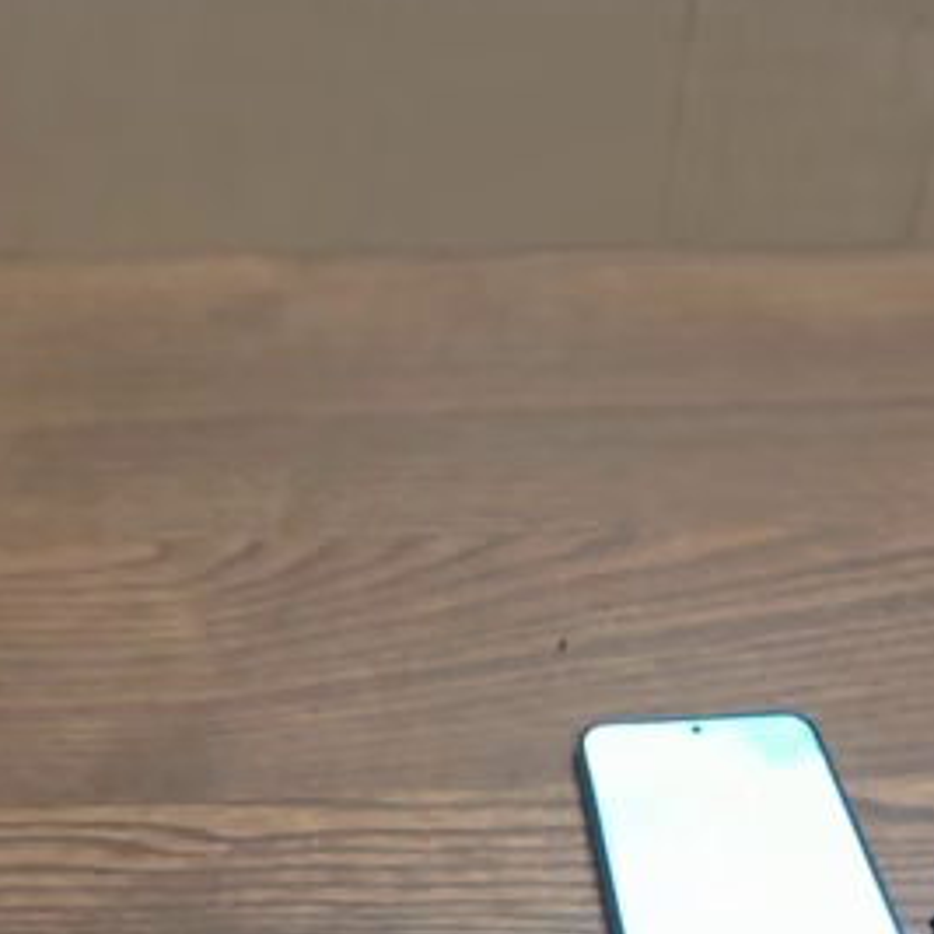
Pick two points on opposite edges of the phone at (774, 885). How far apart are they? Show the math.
True span ≈ 7.7 cm
Opposite edges: (609, 919), (874, 866)
Span in pixels = √((874 − 609)² + (919 − 866)²) = 270 px
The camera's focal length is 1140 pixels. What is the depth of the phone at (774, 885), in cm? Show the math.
Depth = focal length × true span / span in pixels = 1140 × 7.7 / 270 = 32.5 cm
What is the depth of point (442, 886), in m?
0.319
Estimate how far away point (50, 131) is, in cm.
61.2
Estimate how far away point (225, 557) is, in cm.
43.5
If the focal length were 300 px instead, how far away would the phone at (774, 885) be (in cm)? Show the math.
Depth = focal length × true span / span in pixels = 300 × 7.7 / 270 = 8.6 cm
